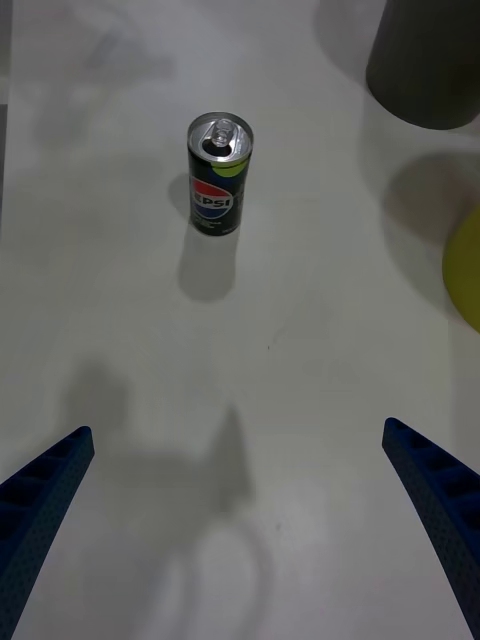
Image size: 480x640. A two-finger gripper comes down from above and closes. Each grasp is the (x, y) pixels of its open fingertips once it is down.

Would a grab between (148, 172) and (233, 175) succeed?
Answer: No

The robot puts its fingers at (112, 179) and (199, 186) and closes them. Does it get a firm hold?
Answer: No

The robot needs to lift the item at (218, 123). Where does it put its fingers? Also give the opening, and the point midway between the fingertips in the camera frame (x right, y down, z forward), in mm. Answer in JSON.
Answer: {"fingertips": [[174, 159], [260, 170]], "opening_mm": 71, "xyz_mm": [-15, -131, 323]}

